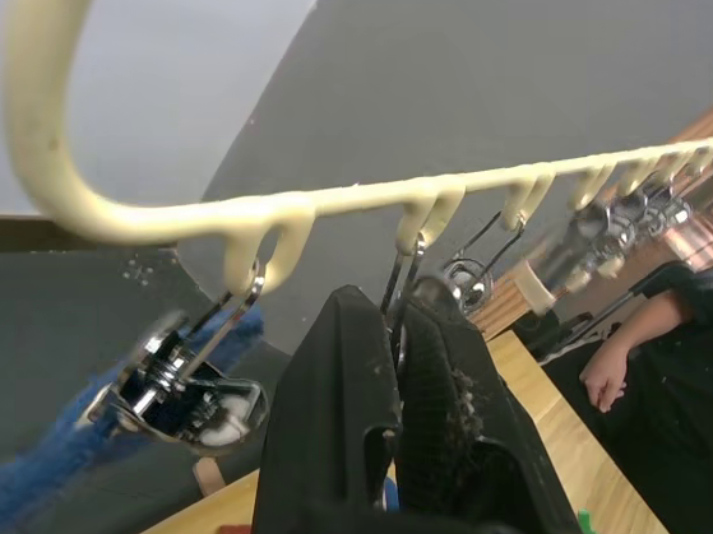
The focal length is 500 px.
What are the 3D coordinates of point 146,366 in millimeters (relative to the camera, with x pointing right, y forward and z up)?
(-54, 127, -26)

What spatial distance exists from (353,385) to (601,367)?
96.9 centimetres

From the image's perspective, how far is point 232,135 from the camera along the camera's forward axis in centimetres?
106.6

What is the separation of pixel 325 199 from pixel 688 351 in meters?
1.016

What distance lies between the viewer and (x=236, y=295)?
0.092m

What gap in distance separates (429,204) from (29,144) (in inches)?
2.48

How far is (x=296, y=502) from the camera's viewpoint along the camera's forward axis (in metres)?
0.060

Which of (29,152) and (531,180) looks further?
(531,180)

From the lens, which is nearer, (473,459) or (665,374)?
(473,459)

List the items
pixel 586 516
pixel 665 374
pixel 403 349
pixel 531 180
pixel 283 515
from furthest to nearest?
pixel 665 374 > pixel 586 516 > pixel 531 180 > pixel 403 349 > pixel 283 515

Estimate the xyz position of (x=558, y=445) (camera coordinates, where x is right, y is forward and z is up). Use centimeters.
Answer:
(19.2, 47.8, -17.1)

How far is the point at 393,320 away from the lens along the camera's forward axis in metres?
0.090

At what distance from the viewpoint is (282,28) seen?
3.115 ft

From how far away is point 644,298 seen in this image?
3.111 feet

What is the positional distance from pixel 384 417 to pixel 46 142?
0.185ft

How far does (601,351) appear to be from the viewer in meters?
0.925

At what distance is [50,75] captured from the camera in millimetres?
61

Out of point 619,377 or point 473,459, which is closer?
point 473,459

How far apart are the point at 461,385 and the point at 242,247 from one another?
1.48 inches

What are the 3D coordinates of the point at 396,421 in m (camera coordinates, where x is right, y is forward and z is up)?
(0.005, 0.063, -0.019)

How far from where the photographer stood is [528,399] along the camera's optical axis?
19.83 inches

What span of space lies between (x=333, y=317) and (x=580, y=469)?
1.567 feet

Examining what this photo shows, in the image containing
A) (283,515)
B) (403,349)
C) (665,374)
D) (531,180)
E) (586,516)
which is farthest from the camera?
(665,374)
